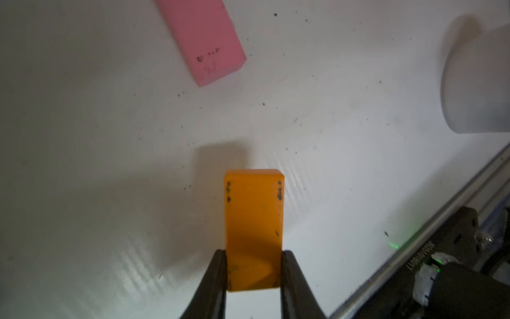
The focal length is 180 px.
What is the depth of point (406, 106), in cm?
16.1
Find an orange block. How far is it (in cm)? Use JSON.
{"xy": [254, 221], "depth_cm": 8.2}
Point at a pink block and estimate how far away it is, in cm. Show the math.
Position in the image: (204, 38)
Edges: (177, 44), (229, 17)
Span in pixels = √((229 - 177)² + (44 - 17)²) = 59 px
Physical span ≈ 3.0 cm
Depth = focal length · physical span / span in pixels = 180 · 3.0 / 59 = 9.2 cm
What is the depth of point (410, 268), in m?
0.178
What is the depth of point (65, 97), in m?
0.081
